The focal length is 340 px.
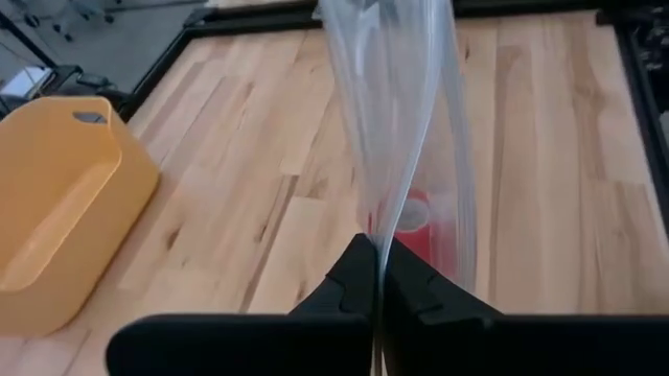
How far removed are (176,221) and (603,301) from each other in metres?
0.466

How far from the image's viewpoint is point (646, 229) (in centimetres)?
30.9

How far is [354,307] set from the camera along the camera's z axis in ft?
0.199

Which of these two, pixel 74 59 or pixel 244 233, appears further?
pixel 74 59

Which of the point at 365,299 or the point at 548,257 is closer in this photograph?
the point at 365,299

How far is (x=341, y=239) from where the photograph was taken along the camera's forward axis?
14.65 inches

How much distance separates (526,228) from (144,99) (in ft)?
2.145

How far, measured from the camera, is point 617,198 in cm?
33.0

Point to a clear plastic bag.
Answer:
[402,136]

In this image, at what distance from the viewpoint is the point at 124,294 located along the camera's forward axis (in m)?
0.395

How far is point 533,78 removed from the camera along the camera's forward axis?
0.445 meters

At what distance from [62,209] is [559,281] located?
2.097 ft

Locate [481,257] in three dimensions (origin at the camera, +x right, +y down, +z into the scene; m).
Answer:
(0.140, 0.064, 0.327)

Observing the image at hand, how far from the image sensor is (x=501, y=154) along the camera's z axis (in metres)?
0.389

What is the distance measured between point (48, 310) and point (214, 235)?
0.588 feet

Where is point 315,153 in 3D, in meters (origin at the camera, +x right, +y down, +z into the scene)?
(-0.029, -0.051, 0.454)

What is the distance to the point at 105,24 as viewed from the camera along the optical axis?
317.6 centimetres

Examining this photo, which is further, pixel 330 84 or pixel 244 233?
pixel 330 84
